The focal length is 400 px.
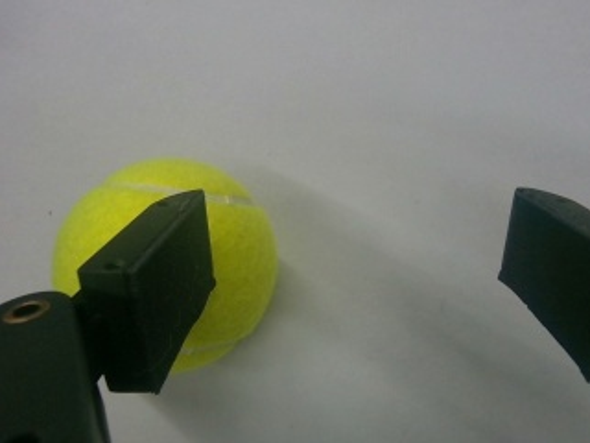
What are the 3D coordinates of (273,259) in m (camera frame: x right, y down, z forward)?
(-0.006, 0.012, 0.127)

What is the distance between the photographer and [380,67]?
194 millimetres

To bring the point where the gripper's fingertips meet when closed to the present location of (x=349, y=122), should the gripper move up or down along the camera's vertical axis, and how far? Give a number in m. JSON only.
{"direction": "up", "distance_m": 0.054}

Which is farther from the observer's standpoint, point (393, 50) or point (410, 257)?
point (393, 50)

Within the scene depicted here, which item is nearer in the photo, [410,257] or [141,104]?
[410,257]

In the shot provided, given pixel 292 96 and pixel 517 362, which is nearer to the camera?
pixel 517 362

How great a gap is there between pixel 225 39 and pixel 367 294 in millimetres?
174

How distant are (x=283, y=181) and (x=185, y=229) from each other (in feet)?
0.309

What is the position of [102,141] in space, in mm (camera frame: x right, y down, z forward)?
(-100, -42, 218)

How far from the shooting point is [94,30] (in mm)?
275

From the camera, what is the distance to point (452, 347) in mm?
126

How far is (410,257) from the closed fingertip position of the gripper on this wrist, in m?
0.041

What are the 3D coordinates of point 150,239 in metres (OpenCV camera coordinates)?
(-0.027, 0.003, 0.077)

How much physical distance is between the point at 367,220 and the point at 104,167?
0.137 metres

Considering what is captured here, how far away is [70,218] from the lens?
0.120m

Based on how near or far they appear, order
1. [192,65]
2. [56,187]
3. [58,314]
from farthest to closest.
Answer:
[192,65] > [56,187] > [58,314]

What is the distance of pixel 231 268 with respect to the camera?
114 millimetres

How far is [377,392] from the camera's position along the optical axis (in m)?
0.126

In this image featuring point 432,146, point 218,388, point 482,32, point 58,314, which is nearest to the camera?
point 58,314

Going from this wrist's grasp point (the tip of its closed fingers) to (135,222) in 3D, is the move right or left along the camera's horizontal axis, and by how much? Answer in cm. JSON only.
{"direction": "left", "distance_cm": 5.1}

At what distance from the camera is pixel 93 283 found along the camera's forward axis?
0.069 meters

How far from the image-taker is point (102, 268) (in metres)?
0.069

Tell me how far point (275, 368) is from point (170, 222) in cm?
7.5

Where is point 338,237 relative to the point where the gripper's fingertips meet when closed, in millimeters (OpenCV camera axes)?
(-1, -2, 45)

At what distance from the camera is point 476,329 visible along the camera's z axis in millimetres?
127

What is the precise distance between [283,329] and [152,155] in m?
0.113

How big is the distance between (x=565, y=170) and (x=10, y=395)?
0.171 m
